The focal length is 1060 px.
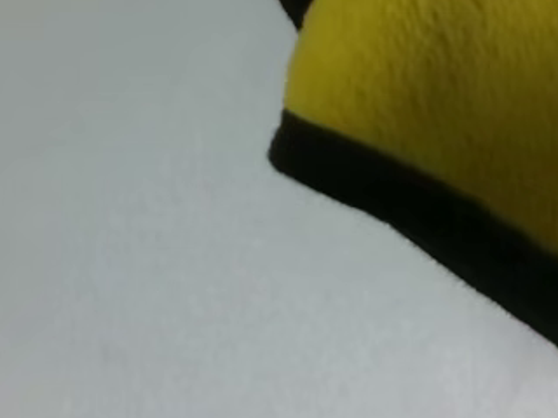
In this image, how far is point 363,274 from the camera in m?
0.217

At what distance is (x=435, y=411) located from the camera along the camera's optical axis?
0.213 m

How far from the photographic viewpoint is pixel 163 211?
0.240 meters

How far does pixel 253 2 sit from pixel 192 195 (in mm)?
45

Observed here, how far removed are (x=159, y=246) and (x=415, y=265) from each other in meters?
0.062

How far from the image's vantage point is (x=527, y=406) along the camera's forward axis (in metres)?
0.204

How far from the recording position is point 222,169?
232 millimetres

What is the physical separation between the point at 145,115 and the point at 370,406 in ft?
0.267

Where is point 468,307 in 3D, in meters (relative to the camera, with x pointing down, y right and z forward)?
(0.019, 0.037, 0.208)

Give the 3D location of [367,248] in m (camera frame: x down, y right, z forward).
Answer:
(0.008, 0.018, 0.217)

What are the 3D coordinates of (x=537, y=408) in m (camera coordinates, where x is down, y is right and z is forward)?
(0.037, 0.048, 0.203)

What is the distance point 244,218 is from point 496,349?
0.060 meters

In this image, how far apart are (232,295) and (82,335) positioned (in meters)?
0.044

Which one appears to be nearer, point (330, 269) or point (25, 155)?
point (330, 269)

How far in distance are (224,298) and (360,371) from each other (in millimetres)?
35

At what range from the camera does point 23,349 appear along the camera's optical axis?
26.5 cm

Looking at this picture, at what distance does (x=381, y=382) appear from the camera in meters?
0.218

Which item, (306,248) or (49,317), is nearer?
(306,248)

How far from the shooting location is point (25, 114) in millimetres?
258

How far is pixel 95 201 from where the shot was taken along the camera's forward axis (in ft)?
0.819
